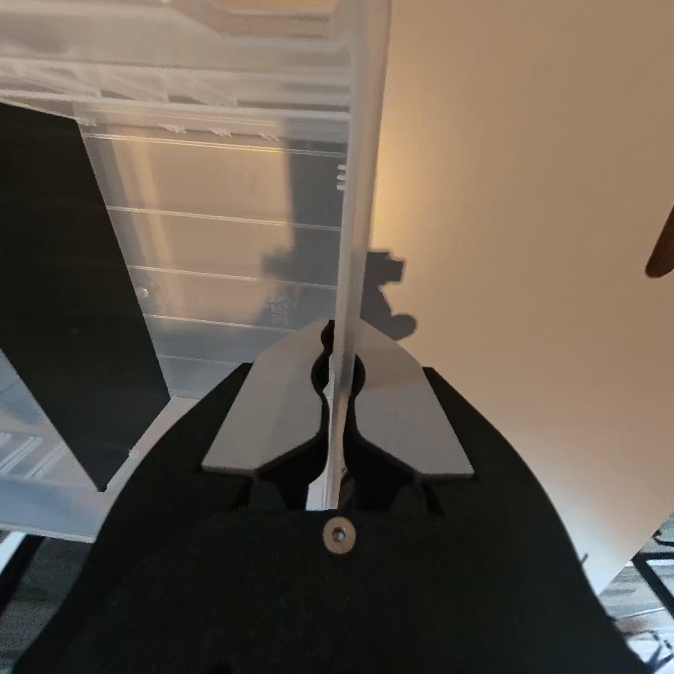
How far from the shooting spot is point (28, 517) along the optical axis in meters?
0.164

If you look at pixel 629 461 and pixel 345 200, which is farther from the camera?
pixel 629 461

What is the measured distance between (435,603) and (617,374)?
0.294 meters

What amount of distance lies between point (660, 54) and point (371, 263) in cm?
17.0

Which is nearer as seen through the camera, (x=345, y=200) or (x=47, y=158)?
(x=345, y=200)

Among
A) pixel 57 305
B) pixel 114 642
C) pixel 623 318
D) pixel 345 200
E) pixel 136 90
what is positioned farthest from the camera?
pixel 623 318

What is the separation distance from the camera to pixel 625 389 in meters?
0.246

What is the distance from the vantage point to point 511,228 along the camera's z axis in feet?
0.591

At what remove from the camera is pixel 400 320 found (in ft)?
0.706

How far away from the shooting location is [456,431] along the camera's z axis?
0.075 meters

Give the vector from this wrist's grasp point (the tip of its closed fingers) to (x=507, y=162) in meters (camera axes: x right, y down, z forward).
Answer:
(0.097, -0.092, 0.018)

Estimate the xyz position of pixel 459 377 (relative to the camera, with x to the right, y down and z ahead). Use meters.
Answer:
(0.105, 0.035, 0.242)

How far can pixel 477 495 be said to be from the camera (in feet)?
0.199

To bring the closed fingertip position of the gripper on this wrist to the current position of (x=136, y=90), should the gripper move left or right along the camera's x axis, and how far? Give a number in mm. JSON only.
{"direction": "left", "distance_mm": 84}

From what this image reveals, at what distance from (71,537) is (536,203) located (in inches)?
13.33

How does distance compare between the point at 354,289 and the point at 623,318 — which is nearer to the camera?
the point at 354,289

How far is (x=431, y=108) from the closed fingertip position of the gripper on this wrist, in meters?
0.124

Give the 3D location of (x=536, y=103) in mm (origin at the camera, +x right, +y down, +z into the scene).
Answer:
(105, -123, 148)

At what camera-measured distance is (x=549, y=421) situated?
0.268m

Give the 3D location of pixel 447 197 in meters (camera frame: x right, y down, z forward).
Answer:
(0.067, -0.085, 0.172)

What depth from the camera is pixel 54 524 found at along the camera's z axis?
164mm

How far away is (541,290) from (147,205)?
0.261 meters

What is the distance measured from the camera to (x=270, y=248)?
175 mm

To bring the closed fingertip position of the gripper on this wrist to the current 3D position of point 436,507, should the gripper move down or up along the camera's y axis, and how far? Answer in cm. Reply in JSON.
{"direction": "down", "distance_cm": 4.4}

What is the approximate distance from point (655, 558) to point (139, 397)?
3.278 m

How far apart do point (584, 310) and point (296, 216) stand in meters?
0.216

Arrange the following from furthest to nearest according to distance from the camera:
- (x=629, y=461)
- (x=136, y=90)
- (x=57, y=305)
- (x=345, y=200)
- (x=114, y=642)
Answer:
(x=629, y=461)
(x=57, y=305)
(x=136, y=90)
(x=345, y=200)
(x=114, y=642)
